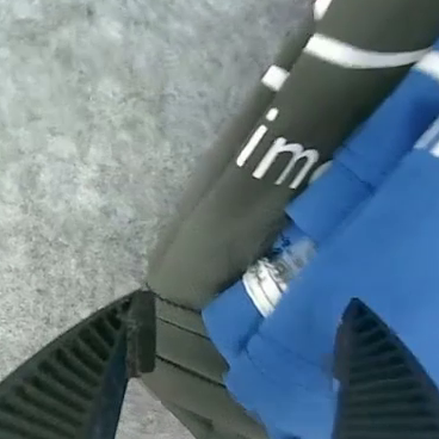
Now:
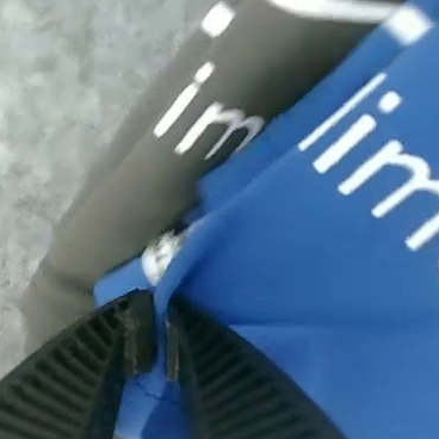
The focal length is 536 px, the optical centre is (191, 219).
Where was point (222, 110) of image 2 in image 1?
[285, 143]
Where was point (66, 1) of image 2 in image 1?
[146, 75]
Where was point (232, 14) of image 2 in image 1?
[286, 73]
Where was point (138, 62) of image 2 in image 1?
[204, 116]
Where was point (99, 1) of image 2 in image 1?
[172, 73]
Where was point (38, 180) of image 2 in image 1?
[123, 218]
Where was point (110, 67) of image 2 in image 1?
[181, 122]
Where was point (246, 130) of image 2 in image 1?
[306, 159]
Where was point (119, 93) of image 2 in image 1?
[189, 141]
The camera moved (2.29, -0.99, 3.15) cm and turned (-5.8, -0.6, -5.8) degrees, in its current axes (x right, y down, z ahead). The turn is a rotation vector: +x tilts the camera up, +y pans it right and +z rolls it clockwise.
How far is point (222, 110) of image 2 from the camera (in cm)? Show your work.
Same point in image 1: (285, 143)
Lens distortion: small
Without the rotation = (285, 143) rotated by (5.8, 0.6, 5.8) degrees = (303, 97)
Disparity in x = 303 - 222 = 81 px
Pixels from centre = 303 - 191 = 112 px
Depth = (focal length * move right - pixels from centre * move ahead) / disparity = (536 * 2.29 - 112 * 3.15) / 81 = (1227.44 - 352.8) / 81 = 874.64 / 81 = 10.8 cm
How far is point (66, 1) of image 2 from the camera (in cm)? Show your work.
Same point in image 1: (146, 75)
Lens distortion: small
Without the rotation = (146, 75) rotated by (5.8, 0.6, 5.8) degrees = (168, 11)
Disparity in x = 168 - 66 = 102 px
Pixels from centre = 168 - 191 = -23 px
Depth = (focal length * move right - pixels from centre * move ahead) / disparity = (536 * 2.29 - (-23) * 3.15) / 102 = (1227.44 - (-72.45)) / 102 = 1299.89 / 102 = 12.7 cm
